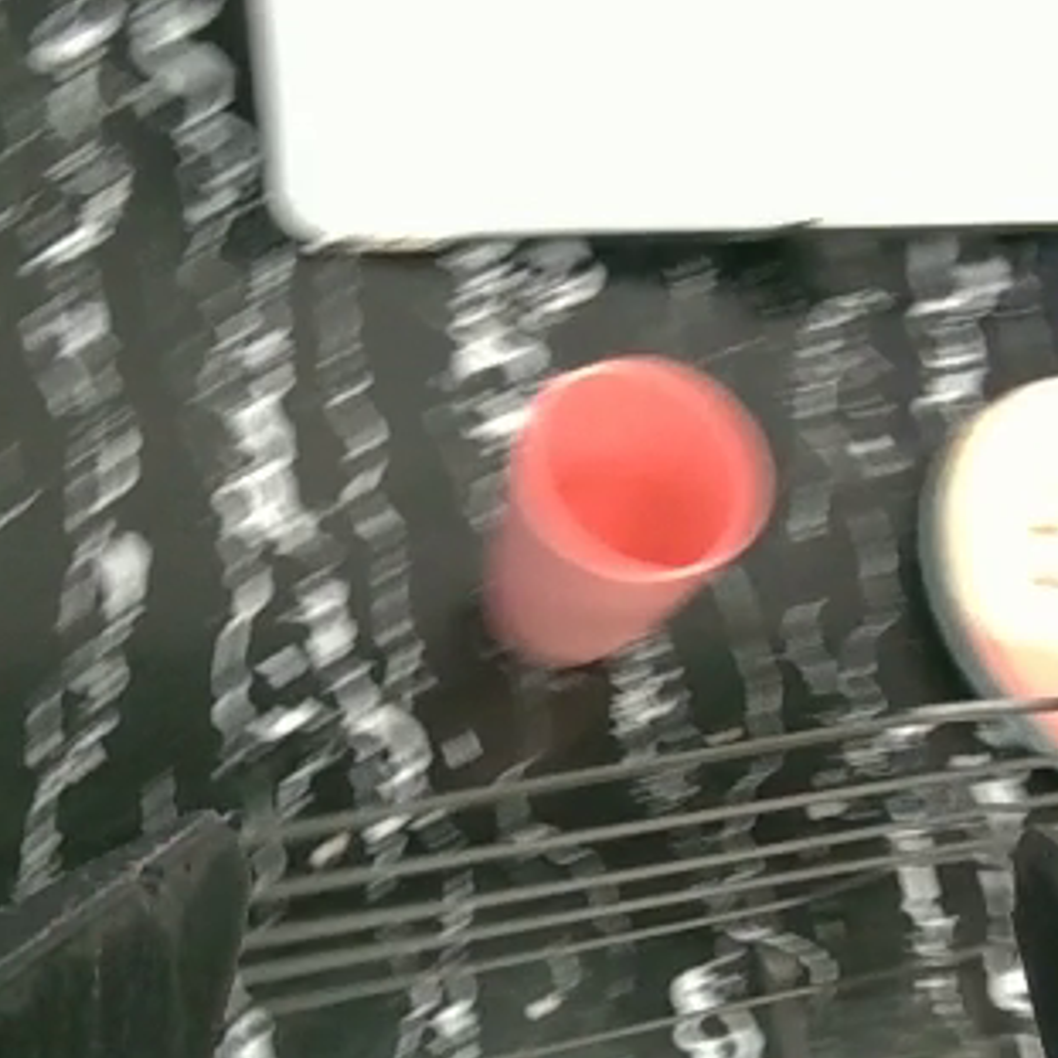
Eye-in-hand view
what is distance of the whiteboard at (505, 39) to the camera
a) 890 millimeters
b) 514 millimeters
b
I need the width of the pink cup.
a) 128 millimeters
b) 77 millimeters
b
